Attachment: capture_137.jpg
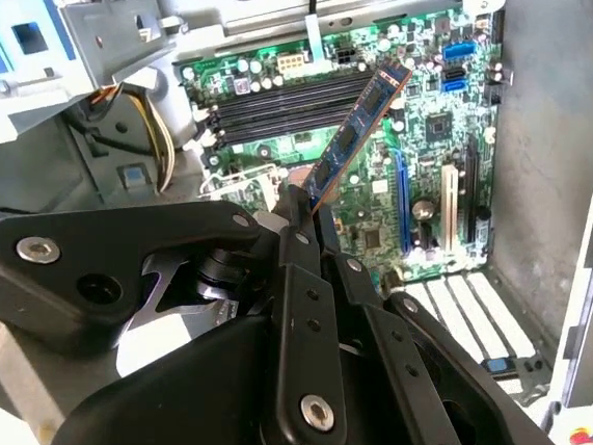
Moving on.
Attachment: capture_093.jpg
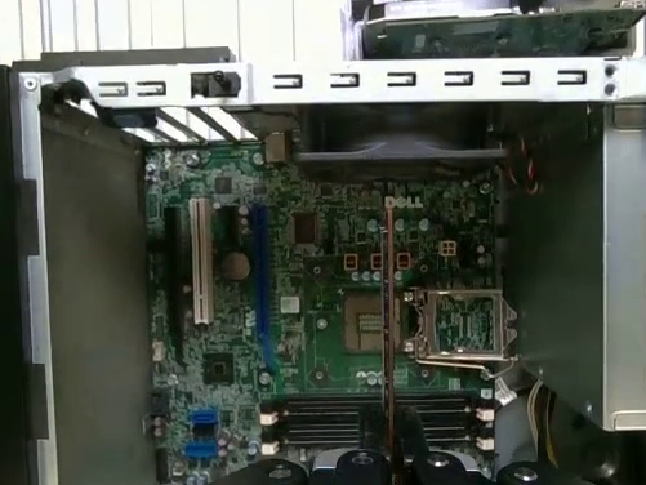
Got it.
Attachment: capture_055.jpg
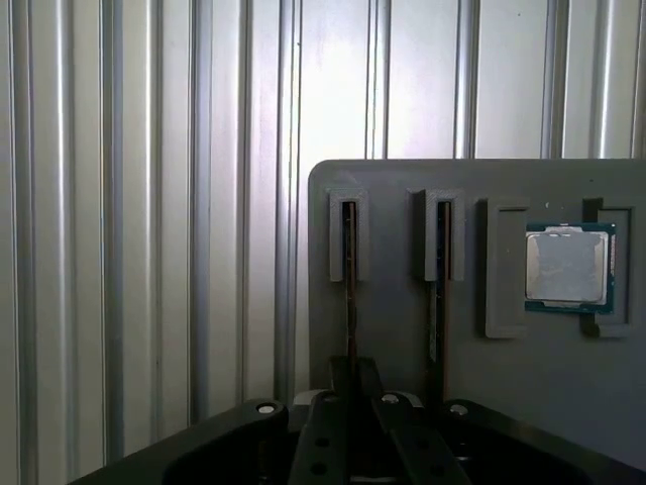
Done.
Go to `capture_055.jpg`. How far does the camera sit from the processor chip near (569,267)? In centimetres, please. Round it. 16
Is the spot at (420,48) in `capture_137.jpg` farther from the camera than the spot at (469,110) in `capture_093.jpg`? yes
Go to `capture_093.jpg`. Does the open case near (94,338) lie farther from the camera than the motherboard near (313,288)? no
